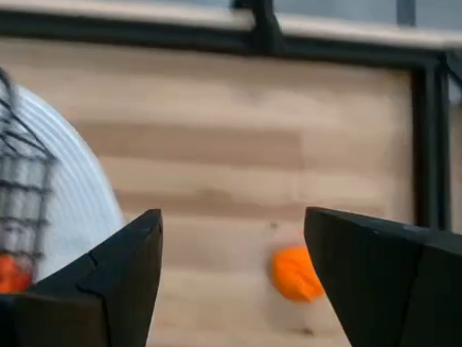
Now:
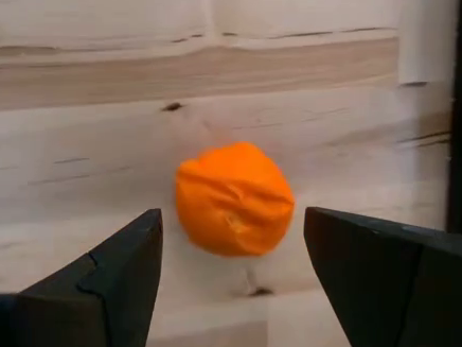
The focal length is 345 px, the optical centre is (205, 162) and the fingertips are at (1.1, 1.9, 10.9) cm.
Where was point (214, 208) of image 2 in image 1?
[293, 274]
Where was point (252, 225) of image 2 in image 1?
[308, 284]
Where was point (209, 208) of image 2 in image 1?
[291, 275]
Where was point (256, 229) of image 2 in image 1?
[309, 286]
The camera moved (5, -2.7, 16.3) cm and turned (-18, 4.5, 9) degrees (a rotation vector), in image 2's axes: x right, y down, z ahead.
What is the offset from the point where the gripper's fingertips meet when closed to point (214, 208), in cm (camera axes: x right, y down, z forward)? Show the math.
Same point in image 1: (293, 274)
Lens distortion: small
Without the rotation = (293, 274) rotated by (18, -4.5, -9) degrees = (269, 149)
Disparity in y = 149 - 208 = -59 px
Pixels from centre = 149 - 162 = -13 px
Depth = (focal length * move down - pixels from centre * move ahead) / disparity = (345 * (-2.7) - (-13) * 16.3) / (-59) = (-931.5 - (-211.9)) / (-59) = -719.6 / (-59) = 12.2 cm
Right of the camera = (x - centre x) * depth / focal length = (214 - 205) * 12.2 / 345 = 0.3 cm
Down from the camera = (y - centre y) * depth / focal length = (208 - 162) * 12.2 / 345 = 1.6 cm
Offset = (right, down, depth) - fingertips = (0.3, 1.6, 12.2) - (1.1, 1.9, 10.9) = (-0.8, -0.3, 1.3) cm
Would the fingertips close on that exact spot? maybe
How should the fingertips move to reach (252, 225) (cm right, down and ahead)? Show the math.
Same point in image 1: (308, 284)
Lens distortion: small
Without the rotation = (308, 284) rotated by (18, -4.5, -9) degrees = (283, 156)
Disparity in y = 156 - 225 = -69 px
Pixels from centre = 156 - 162 = -6 px
Depth = (focal length * move down - pixels from centre * move ahead) / disparity = (345 * (-2.7) - (-6) * 16.3) / (-69) = (-931.5 - (-97.8)) / (-69) = -833.7 / (-69) = 12.1 cm
Right of the camera = (x - centre x) * depth / focal length = (252 - 205) * 12.1 / 345 = 1.6 cm
Down from the camera = (y - centre y) * depth / focal length = (225 - 162) * 12.1 / 345 = 2.2 cm
Offset = (right, down, depth) - fingertips = (1.6, 2.2, 12.1) - (1.1, 1.9, 10.9) = (0.5, 0.3, 1.2) cm
Would the fingertips close on that exact spot? maybe
